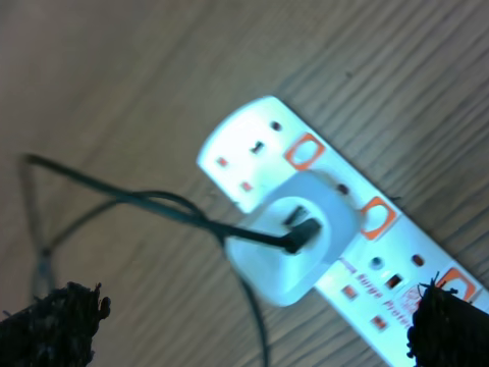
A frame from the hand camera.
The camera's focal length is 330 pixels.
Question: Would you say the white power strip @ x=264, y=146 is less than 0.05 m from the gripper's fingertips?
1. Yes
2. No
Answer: 2

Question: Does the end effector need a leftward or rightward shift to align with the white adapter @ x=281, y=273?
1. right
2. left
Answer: 1

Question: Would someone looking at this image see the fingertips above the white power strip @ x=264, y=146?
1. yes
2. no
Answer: 2

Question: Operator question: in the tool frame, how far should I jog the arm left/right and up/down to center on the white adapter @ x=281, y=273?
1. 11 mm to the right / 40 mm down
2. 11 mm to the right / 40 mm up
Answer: 1

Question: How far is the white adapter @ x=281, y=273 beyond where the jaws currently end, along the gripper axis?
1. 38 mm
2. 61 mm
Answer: 2

